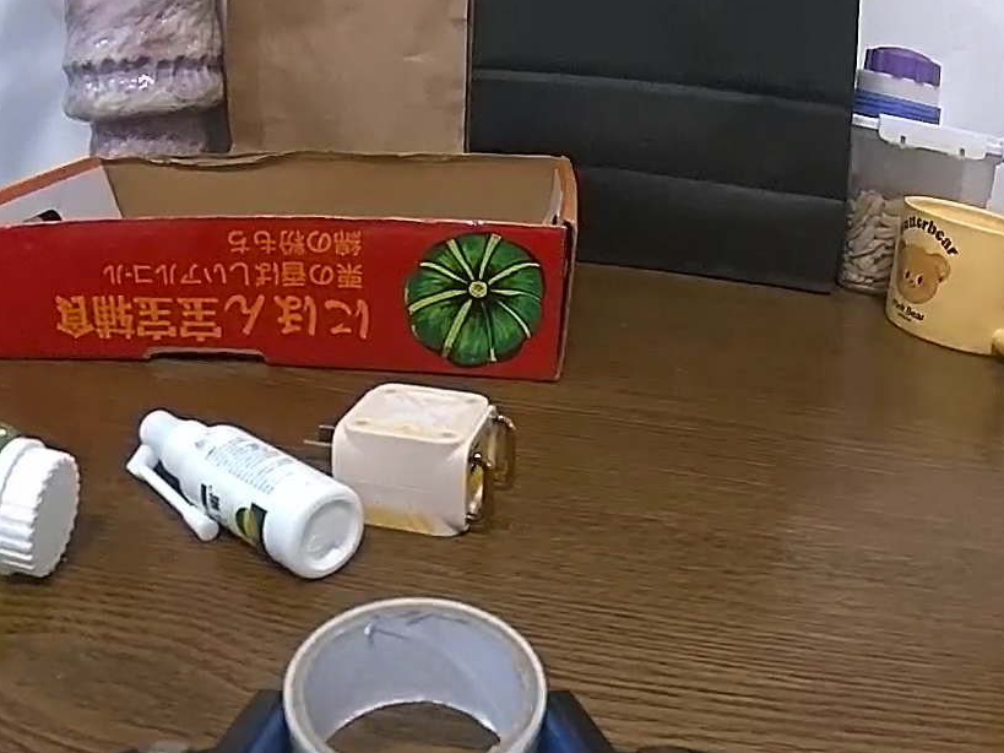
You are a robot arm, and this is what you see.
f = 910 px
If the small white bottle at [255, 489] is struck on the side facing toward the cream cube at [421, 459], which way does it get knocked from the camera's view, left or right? left
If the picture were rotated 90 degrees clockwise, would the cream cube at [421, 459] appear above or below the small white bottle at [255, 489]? below
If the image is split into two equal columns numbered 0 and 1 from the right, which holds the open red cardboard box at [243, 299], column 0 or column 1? column 1
